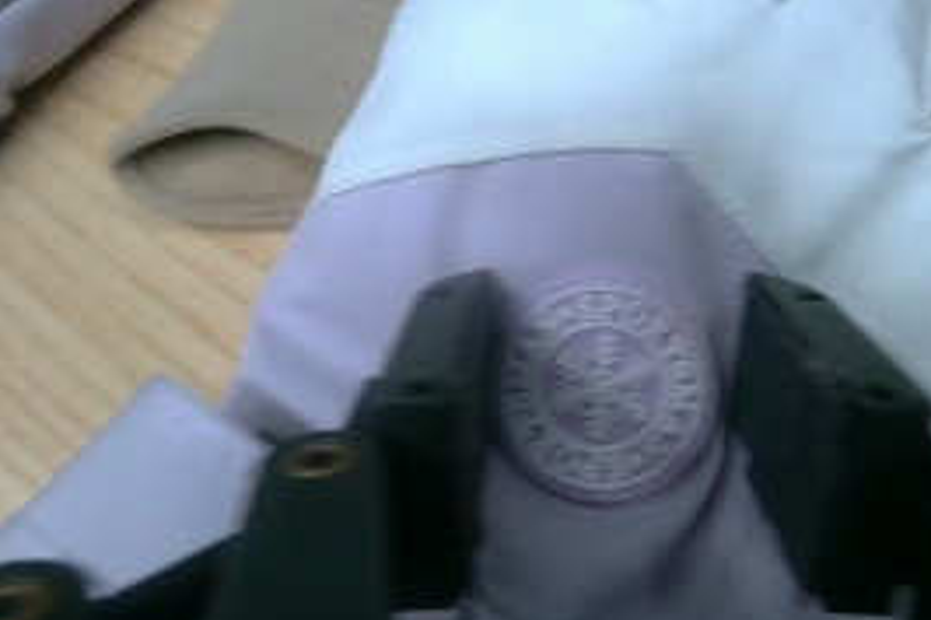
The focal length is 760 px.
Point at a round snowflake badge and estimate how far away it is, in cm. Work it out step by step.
Pixel: (607, 369)
Opposite edges: (609, 285), (609, 499)
Size in the image = 499 - 285 = 214 px
True size ~ 2.5 cm
Depth = focal length * true size / size in the image = 760 * 2.5 / 214 = 8.9 cm
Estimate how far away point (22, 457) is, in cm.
13.5
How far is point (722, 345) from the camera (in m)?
0.094
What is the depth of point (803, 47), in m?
0.102
